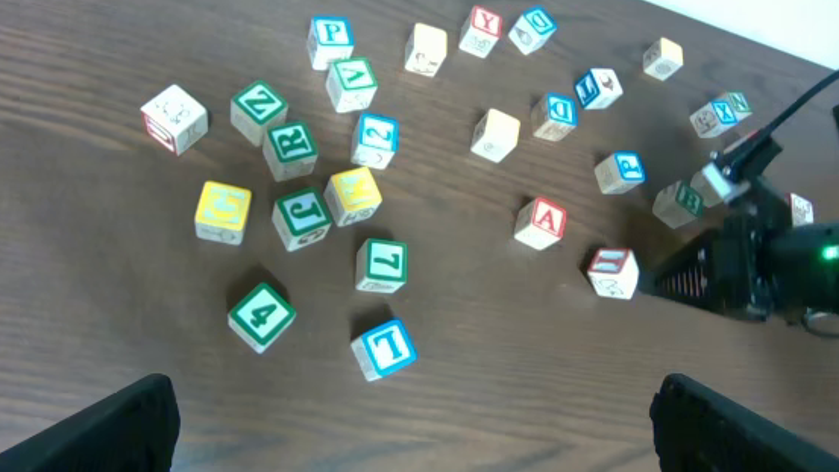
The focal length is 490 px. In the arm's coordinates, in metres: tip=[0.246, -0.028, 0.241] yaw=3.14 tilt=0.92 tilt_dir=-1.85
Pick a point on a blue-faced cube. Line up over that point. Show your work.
Blue-faced cube: pixel (333, 34)
Going straight down, the gripper lands at: (272, 433)
Gap right in the image ≈ 0.010 m
Gap up in the image ≈ 0.303 m
Image right, in the arm's axes = (cos(yaw), sin(yaw)) = (cos(3.14), sin(3.14)) = (-1.000, 0.002)
Image up, in the arm's axes = (-sin(yaw), cos(yaw)) = (-0.002, -1.000)
Move = gap right * image right + gap up * image up = 0.010 * (-1.000, 0.002) + 0.303 * (-0.002, -1.000) = (-0.011, -0.303) m
Goal = tip + move = (0.246, -0.028) + (-0.011, -0.303) = (0.235, -0.331) m
Distance to move = sqrt((-0.011)^2 + (-0.303)^2) = 0.303 m
Already lined up (within 0.02 m)? 0.303 >= 0.02, so no
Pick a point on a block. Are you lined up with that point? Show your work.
Block: pixel (173, 114)
Going straight down, the gripper lands at: (272, 433)
Gap right in the image ≈ -0.092 m
Gap up in the image ≈ 0.199 m
Image right, in the arm's axes = (cos(yaw), sin(yaw)) = (cos(3.14), sin(3.14)) = (-1.000, 0.002)
Image up, in the arm's axes = (-sin(yaw), cos(yaw)) = (-0.002, -1.000)
Move = gap right * image right + gap up * image up = -0.092 * (-1.000, 0.002) + 0.199 * (-0.002, -1.000) = (0.092, -0.199) m
Goal = tip + move = (0.246, -0.028) + (0.092, -0.199) = (0.338, -0.227) m
Distance to move = sqrt(0.092^2 + (-0.199)^2) = 0.219 m
Lined up (within 0.02 m)? 0.219 >= 0.02, so no
